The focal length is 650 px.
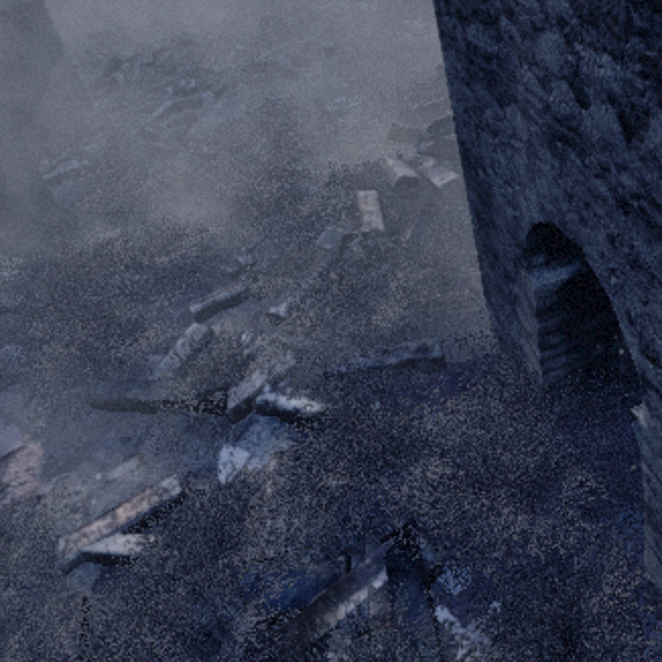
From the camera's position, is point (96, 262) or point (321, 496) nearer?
point (321, 496)

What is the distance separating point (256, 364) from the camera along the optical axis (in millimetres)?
5381

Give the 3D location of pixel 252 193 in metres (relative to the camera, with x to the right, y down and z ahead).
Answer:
(-0.84, -1.57, 7.36)

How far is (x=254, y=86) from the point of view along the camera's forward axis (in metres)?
11.2

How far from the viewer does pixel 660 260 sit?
1.95 m

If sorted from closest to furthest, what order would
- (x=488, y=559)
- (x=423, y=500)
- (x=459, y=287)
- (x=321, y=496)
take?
(x=488, y=559), (x=423, y=500), (x=321, y=496), (x=459, y=287)

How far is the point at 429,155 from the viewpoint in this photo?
666 centimetres

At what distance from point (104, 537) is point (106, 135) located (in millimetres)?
7734

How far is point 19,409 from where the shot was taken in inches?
242

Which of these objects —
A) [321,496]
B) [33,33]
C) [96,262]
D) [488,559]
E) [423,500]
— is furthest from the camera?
[33,33]

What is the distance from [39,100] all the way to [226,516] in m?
8.50

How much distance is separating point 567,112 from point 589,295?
1.64 m

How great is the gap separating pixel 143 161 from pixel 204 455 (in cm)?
592

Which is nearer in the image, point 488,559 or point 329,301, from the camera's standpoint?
point 488,559

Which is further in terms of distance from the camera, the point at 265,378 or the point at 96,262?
the point at 96,262

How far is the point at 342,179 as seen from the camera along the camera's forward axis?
24.1ft

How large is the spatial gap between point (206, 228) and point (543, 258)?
444 cm

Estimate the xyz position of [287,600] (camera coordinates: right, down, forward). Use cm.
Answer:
(-19, 143, 395)

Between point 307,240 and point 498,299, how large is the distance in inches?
108

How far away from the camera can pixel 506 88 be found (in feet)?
9.27

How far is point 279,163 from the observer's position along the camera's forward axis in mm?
7904

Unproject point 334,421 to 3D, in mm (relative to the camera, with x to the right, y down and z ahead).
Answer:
(57, 582, 4665)

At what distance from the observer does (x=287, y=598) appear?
13.0ft
